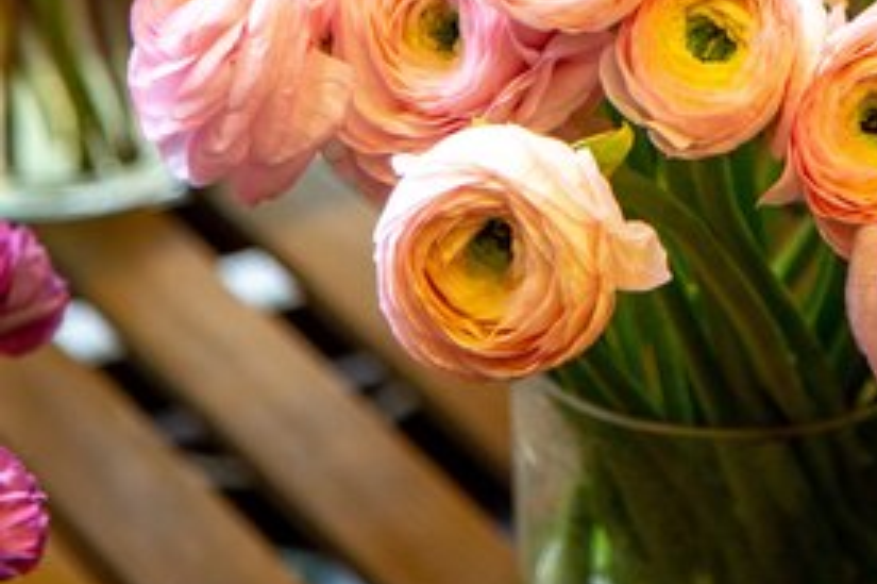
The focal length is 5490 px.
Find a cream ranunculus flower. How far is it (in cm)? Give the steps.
Pixel: (505, 253)
Opposite edges: (377, 260), (658, 244)
Span in the image = sqrt((658 - 377)^2 + (260 - 244)^2) = 281 px
True span ≈ 5.8 cm
Distance from the camera = focal length * true span / span in the image = 5490 * 5.8 / 281 = 113.3 cm
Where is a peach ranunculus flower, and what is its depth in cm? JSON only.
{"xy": [243, 36], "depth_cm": 117.9}
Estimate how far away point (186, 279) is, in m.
1.601
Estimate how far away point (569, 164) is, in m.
1.139
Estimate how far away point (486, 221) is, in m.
1.159
